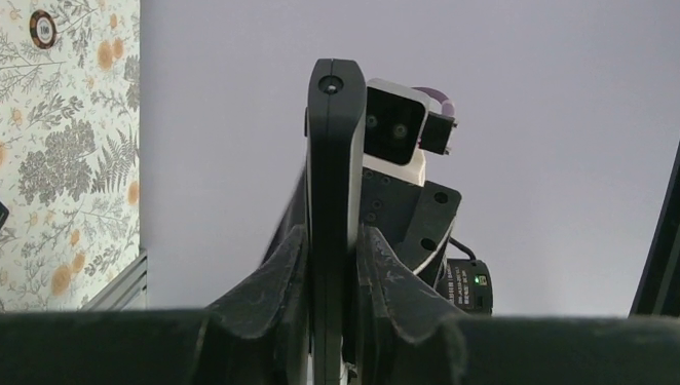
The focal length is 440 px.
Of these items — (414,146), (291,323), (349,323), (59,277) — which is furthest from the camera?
(59,277)

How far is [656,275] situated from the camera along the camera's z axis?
2182mm

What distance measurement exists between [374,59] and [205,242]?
453 mm

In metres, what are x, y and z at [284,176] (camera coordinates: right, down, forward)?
(-0.101, -0.030, 0.796)

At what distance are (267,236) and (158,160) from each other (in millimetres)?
238

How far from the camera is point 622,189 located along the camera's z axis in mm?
787

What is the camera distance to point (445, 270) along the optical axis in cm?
29.9

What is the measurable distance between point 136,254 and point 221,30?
41.9cm

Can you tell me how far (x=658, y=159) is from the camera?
0.77m

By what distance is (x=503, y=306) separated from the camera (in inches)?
33.72

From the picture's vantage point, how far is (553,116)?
757 mm

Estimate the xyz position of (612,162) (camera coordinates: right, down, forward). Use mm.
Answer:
(485, -53, 775)

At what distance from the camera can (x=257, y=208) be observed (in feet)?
2.67

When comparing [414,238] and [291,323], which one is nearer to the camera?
[291,323]

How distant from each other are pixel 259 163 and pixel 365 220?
0.58 metres

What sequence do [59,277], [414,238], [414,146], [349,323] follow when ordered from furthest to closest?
[59,277] → [414,146] → [414,238] → [349,323]

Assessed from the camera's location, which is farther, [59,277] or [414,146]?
[59,277]

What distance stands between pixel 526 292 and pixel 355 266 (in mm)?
832

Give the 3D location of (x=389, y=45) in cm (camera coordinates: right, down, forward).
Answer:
(8.4, -24.8, 73.6)

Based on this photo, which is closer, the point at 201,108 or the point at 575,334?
the point at 575,334

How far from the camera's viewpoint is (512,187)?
792 millimetres

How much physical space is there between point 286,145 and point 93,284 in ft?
1.21

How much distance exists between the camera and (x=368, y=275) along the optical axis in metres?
0.10
